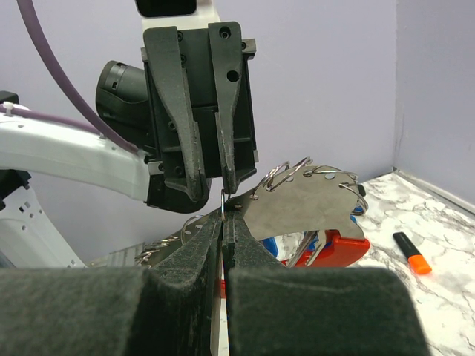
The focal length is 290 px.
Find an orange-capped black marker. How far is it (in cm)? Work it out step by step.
Position in the image: (416, 259)
Opposite edges: (395, 232), (425, 273)
Span in pixels = sqrt((425 - 395)^2 + (273 - 232)^2) = 51 px
Real span ≈ 10.2 cm
Depth = focal length * real span / span in pixels = 290 * 10.2 / 51 = 58.0 cm
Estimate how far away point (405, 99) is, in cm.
73.8
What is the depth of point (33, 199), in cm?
37.8
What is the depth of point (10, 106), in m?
0.303
